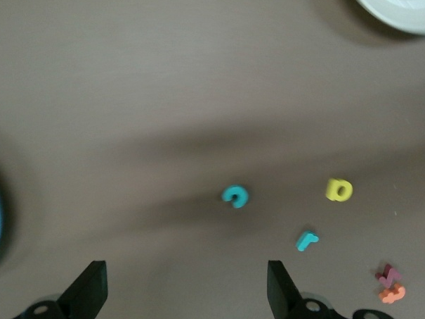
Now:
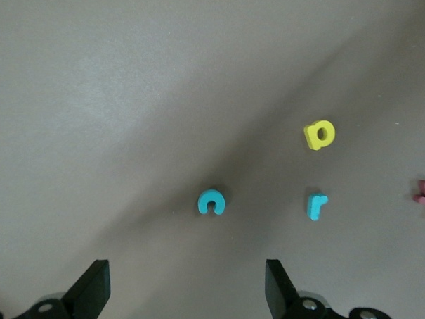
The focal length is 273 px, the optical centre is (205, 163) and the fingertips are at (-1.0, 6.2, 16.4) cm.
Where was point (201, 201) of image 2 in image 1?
[230, 190]
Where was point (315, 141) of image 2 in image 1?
[333, 192]
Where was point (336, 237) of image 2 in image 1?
[307, 272]
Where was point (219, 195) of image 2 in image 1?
[245, 193]
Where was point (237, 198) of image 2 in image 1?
[255, 202]
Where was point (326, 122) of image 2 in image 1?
[349, 184]
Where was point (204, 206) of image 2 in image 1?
[228, 196]
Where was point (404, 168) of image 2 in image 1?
[383, 249]
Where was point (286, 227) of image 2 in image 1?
[276, 244]
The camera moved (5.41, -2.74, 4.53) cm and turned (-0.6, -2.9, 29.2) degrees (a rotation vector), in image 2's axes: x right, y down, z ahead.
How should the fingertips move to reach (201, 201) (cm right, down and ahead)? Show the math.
Same point in image 1: (230, 190)
Lens distortion: small
Without the rotation = (230, 190) rotated by (0.6, 2.9, -29.2) degrees = (253, 168)
Shift in x = 253 - 201 = 52 px
Pixels from centre = 253 - 205 = 48 px
Depth = (focal length · move right - pixels from centre · move ahead) / shift = (273 · 5.41 - 48 · 4.53) / 52 = (1476.93 - 217.44) / 52 = 1259.49 / 52 = 24.2 cm
Right of the camera = (x - centre x) · depth / focal length = (201 - 205) · 24.2 / 273 = -0.4 cm
Down from the camera = (y - centre y) · depth / focal length = (201 - 163) · 24.2 / 273 = 3.4 cm
From the fingertips = (right, down, depth) - fingertips = (-0.4, 3.4, 24.2) - (-1.0, 6.2, 16.4) = (0.6, -2.8, 7.8) cm
Between the fingers? no
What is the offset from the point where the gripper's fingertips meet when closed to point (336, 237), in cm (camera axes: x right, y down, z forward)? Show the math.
Same point in image 1: (307, 272)
Lens distortion: small
Without the rotation = (307, 272) rotated by (0.6, 2.9, -29.2) degrees = (363, 203)
Shift in y = 203 - 237 = -34 px
Pixels from centre = 203 - 163 = 40 px
Depth = (focal length · move down - pixels from centre · move ahead) / shift = (273 · (-2.74) - 40 · 4.53) / (-34) = (-748.02 - 181.2) / (-34) = -929.22 / (-34) = 27.3 cm
Right of the camera = (x - centre x) · depth / focal length = (336 - 205) · 27.3 / 273 = 13.1 cm
Down from the camera = (y - centre y) · depth / focal length = (237 - 163) · 27.3 / 273 = 7.4 cm
From the fingertips = (right, down, depth) - fingertips = (13.1, 7.4, 27.3) - (-1.0, 6.2, 16.4) = (14.1, 1.2, 10.9) cm
Between the fingers? no
